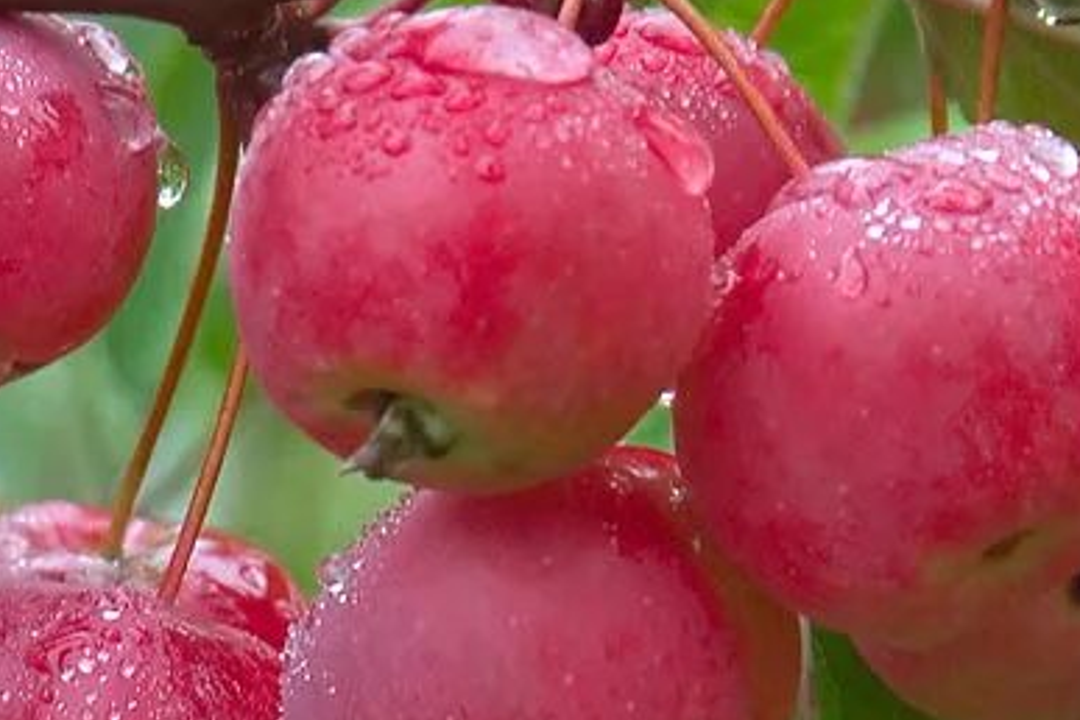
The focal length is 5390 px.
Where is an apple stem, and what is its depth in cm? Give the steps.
Position in the image: (193, 302)
Opposite edges: (118, 553), (246, 76)
Apparent span = √((246 - 118)² + (553 - 76)²) = 494 px
Real span ≈ 3.1 cm
Distance = focal length × real span / apparent span = 5390 × 3.1 / 494 = 33.8 cm
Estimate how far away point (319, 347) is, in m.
0.293
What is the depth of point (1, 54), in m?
0.329
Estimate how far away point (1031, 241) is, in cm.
29.7
